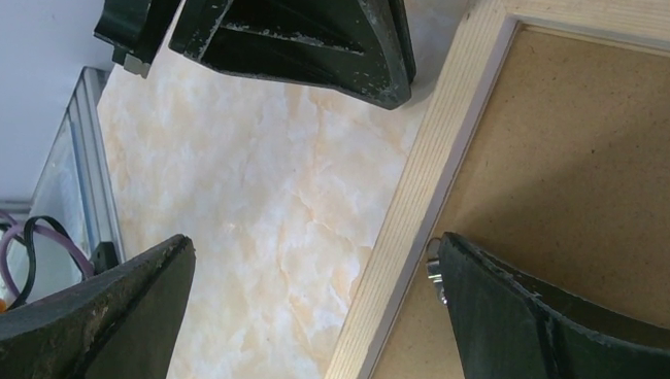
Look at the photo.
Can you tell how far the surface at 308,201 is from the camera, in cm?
22.1 centimeters
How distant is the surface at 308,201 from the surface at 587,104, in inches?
5.2 inches
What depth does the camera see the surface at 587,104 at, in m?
0.124 meters
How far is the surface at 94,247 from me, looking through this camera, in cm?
42.9 centimeters
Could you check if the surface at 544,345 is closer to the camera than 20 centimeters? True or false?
True
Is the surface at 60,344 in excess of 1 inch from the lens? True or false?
True
